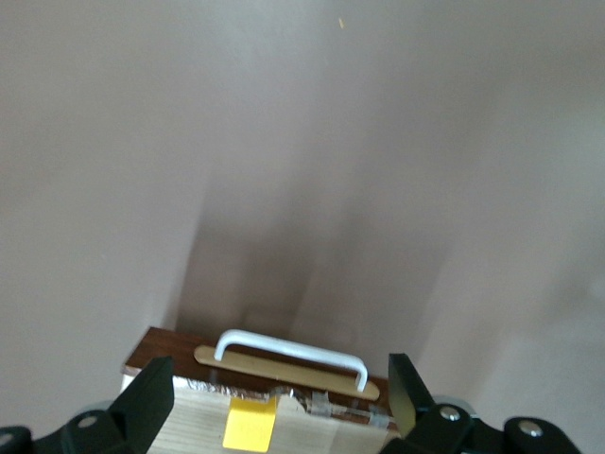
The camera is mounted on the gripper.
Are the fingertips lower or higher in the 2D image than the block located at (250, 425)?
Higher
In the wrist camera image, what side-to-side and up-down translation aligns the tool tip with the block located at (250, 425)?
Left: 1.7 inches and down: 6.6 inches
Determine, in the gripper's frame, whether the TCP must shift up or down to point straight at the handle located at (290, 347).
Down
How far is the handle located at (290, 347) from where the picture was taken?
15.2 inches
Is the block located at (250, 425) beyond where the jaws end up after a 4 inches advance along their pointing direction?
Yes
